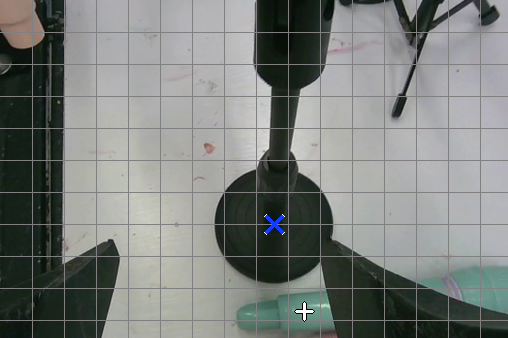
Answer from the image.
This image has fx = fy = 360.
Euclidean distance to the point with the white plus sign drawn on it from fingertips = 167 mm
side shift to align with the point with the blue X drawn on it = 44 mm right
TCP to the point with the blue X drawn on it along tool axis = 111 mm
